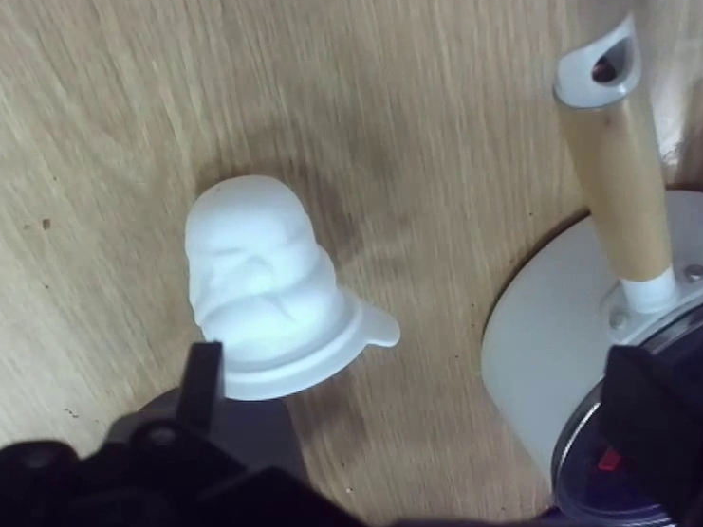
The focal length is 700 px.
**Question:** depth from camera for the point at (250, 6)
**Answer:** 24.4 cm

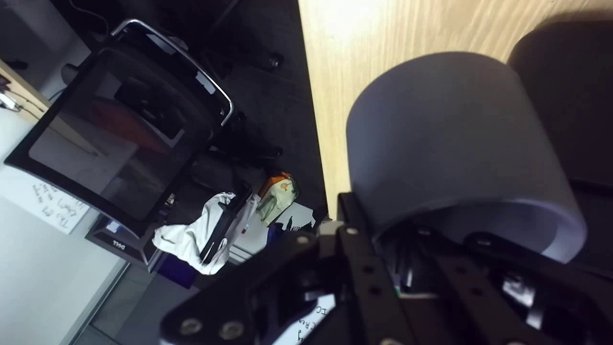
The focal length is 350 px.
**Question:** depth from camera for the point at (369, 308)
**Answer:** 8.1 cm

